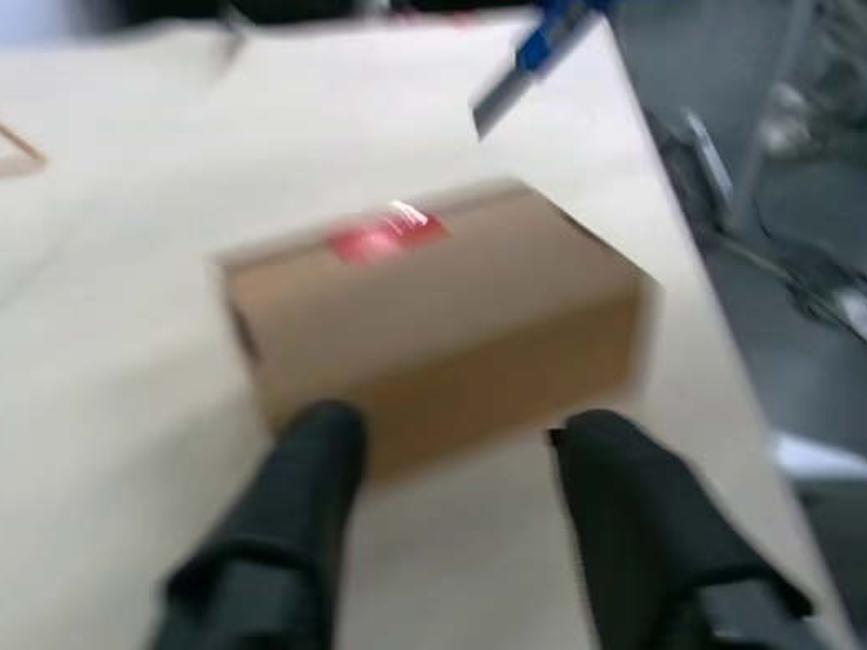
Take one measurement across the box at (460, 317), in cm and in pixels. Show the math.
True size ~ 14.0 cm
Endpoints: (256, 385), (627, 262)
Size in the image = sqrt((627 - 256)**2 + (385 - 262)**2) = 391 px
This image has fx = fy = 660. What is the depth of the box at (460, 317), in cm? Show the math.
Distance = focal length * true size / size in the image = 660 * 14.0 / 391 = 23.6 cm
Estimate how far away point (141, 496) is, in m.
0.251
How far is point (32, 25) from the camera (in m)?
0.827
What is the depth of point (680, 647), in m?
0.079
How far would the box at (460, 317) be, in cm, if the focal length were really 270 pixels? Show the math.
Distance = focal length * true size / size in the image = 270 * 14.0 / 391 = 9.7 cm
